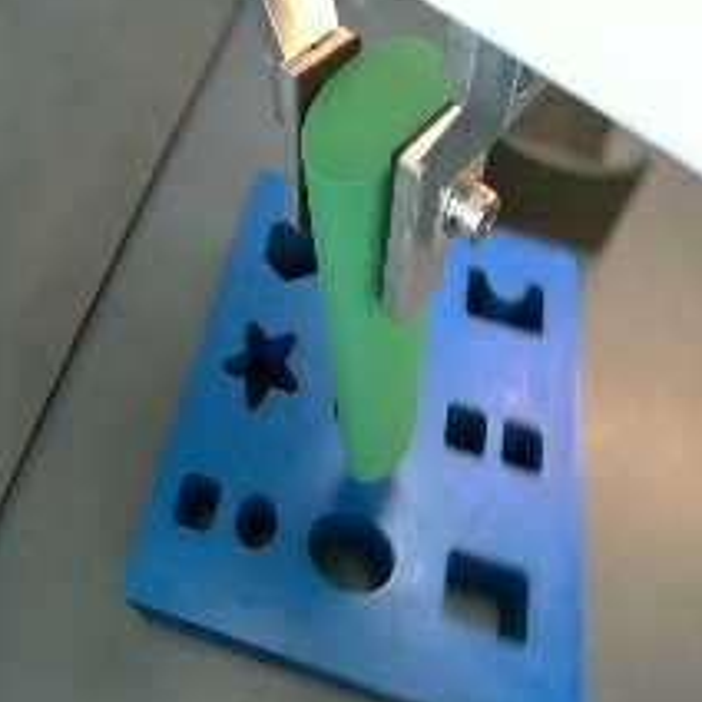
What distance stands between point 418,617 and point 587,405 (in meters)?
0.191

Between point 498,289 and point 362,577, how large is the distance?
0.165m

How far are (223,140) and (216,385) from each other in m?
0.218

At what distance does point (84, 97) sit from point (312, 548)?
0.303 metres

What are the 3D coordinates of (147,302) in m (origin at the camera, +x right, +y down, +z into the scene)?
(-0.153, -0.027, 0.383)

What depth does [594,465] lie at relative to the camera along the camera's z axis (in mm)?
360

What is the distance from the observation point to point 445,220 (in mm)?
117

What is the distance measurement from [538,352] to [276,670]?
0.213m

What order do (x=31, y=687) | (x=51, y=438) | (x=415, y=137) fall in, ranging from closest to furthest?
(x=415, y=137)
(x=31, y=687)
(x=51, y=438)

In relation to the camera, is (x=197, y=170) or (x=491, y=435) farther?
(x=197, y=170)

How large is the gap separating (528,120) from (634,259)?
0.416 feet

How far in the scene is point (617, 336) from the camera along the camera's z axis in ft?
1.322

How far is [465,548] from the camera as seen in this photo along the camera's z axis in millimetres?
280

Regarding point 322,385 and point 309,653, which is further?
point 322,385

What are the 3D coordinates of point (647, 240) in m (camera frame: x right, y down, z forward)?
(0.249, -0.070, 0.444)

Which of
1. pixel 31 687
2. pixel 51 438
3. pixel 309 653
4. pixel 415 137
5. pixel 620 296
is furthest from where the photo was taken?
pixel 620 296

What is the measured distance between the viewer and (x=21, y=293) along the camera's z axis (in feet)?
1.087

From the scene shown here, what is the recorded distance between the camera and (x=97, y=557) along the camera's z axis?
0.309 m

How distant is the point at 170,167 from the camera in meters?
0.438

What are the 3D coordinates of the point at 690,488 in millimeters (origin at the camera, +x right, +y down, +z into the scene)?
(229, 70, 358)

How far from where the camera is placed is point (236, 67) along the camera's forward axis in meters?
0.494

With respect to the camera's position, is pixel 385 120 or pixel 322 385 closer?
pixel 385 120

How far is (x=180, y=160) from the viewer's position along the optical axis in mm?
442
